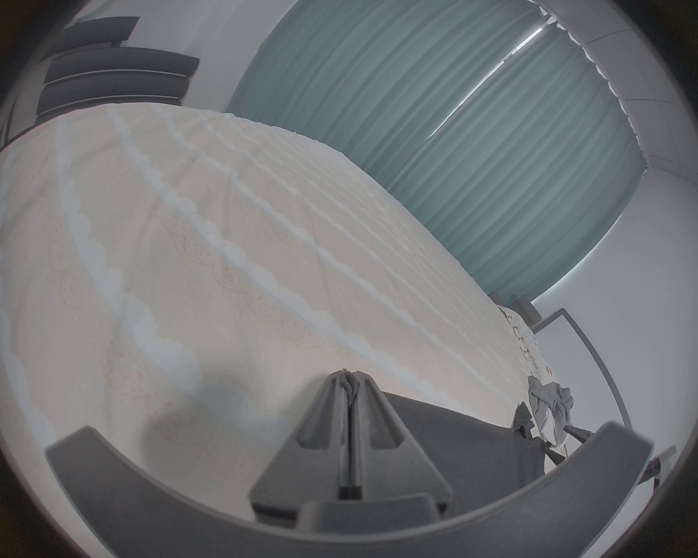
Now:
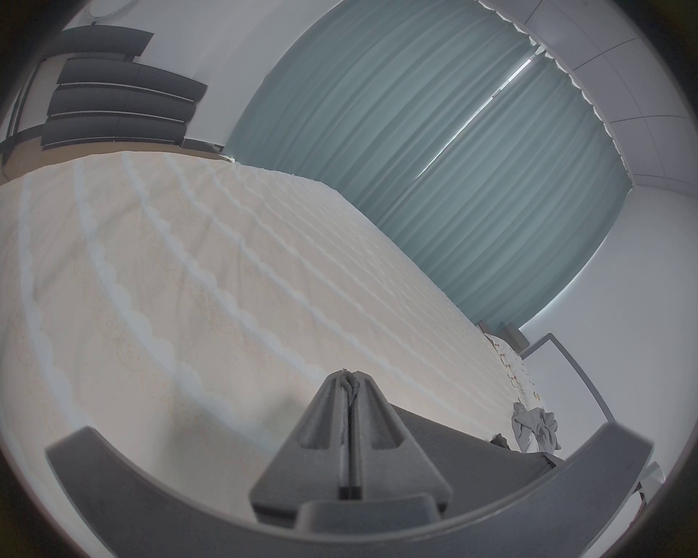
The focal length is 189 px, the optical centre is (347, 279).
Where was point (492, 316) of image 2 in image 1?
[504, 288]
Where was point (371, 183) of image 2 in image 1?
[379, 146]
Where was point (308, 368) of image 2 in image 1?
[314, 316]
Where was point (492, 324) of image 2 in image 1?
[504, 296]
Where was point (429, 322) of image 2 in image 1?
[447, 283]
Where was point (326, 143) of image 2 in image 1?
[329, 106]
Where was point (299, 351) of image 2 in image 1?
[301, 294]
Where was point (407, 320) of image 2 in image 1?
[426, 277]
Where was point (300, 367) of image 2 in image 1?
[301, 313]
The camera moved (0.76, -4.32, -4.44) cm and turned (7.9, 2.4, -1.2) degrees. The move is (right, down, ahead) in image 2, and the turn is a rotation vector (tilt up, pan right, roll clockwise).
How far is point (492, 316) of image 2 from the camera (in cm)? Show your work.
Match in image 1: (504, 288)
Lens distortion: too large to triangulate
Estimated depth ≈ 149.3 cm
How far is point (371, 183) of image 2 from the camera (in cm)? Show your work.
Match in image 1: (379, 146)
Lens distortion: too large to triangulate
Estimated depth ≈ 133.1 cm
